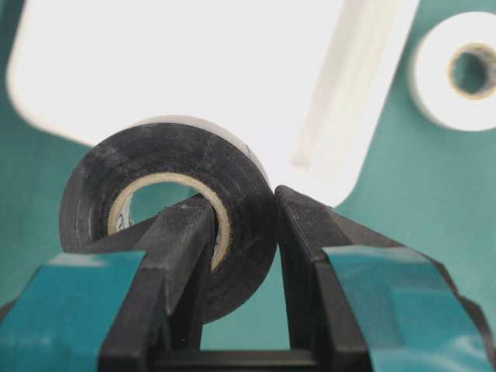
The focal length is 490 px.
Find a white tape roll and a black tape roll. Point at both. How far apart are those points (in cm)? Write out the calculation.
White tape roll: at (453, 108), depth ≈ 31.8 cm
Black tape roll: at (204, 158), depth ≈ 14.0 cm
Gap in the image plane ≈ 15.4 cm
Depth gap = 31.8 - 14.0 = 17.8 cm
Distance = √(gap in the image plane² + depth gap²) = √(15.4² + 17.8²) = 23.5 cm
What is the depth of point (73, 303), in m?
0.08
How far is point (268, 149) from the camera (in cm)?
34.0
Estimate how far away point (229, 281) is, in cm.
15.1
